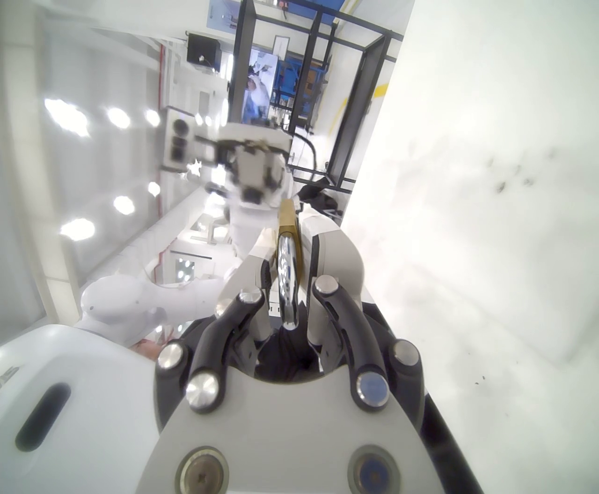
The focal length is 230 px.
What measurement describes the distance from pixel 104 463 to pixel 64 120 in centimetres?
404.0

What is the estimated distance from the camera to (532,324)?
162mm

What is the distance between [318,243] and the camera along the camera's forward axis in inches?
3.89

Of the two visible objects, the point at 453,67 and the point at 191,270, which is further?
the point at 191,270

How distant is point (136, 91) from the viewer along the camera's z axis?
3539mm

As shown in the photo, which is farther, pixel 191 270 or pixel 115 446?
pixel 191 270

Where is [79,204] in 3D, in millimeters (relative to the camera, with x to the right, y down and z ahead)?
(-3107, -488, 3050)

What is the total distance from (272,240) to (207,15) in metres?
4.92

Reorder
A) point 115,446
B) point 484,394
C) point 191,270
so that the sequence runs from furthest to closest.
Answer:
point 191,270 → point 115,446 → point 484,394

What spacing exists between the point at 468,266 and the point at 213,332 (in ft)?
0.85

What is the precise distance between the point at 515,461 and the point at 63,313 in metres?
4.60

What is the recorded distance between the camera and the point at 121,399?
0.24 metres

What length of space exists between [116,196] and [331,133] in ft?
12.22

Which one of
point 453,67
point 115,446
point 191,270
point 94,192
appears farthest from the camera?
point 191,270

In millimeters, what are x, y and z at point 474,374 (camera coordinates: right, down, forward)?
(167, 128, 201)

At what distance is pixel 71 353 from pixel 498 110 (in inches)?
21.83

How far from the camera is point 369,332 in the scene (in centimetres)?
7.2

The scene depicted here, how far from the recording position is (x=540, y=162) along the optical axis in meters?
0.17

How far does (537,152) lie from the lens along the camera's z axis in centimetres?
17.6

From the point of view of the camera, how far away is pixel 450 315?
24.0 cm

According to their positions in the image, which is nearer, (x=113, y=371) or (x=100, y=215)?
(x=113, y=371)

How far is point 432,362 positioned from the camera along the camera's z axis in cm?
25.2

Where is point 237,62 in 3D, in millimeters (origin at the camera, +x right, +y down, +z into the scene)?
(-274, -812, 1002)
